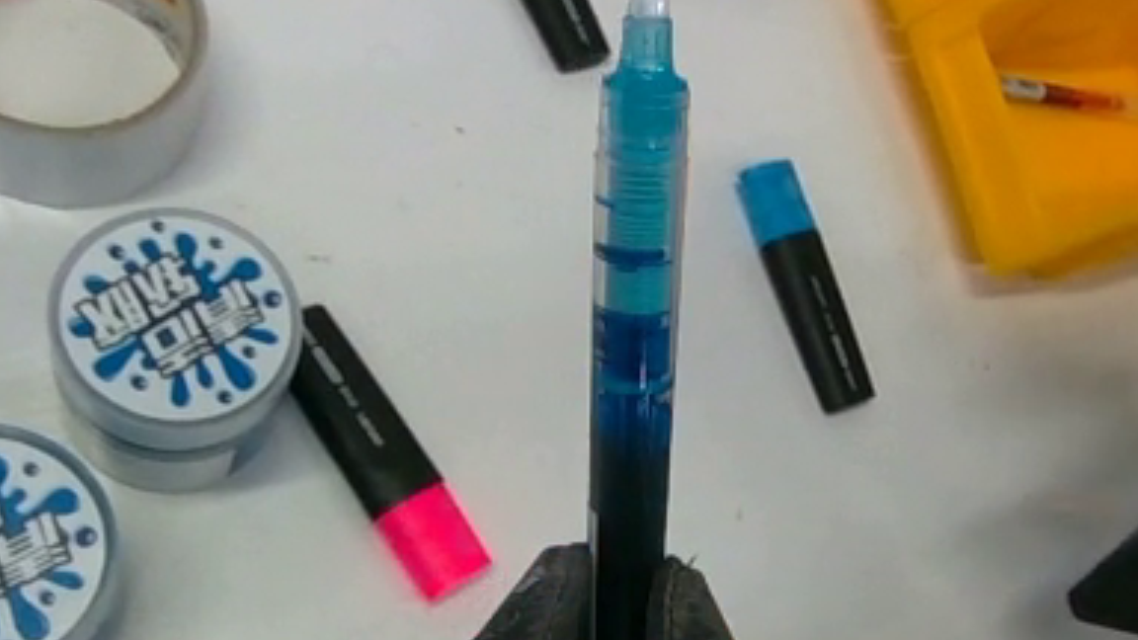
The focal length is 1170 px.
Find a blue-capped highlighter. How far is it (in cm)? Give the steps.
Position in the image: (798, 282)
Endpoints: (759, 165), (850, 406)
Span in pixels = √((850 - 759)² + (406 - 165)²) = 258 px
Physical span ≈ 10.4 cm
Depth = focal length · physical span / span in pixels = 1170 · 10.4 / 258 = 47.2 cm
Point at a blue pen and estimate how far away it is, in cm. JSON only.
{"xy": [638, 265], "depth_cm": 12.4}
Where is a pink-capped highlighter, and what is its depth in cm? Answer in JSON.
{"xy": [389, 457], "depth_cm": 37.7}
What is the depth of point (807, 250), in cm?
46.8
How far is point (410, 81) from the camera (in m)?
0.43
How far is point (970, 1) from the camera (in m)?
0.49
